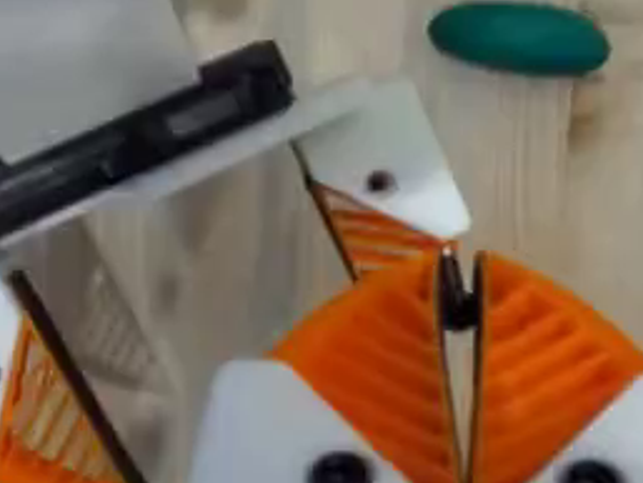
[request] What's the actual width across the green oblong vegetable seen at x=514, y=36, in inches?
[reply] 1.2
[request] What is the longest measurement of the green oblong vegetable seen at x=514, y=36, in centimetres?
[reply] 8.8
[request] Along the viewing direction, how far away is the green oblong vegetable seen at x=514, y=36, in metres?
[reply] 0.436
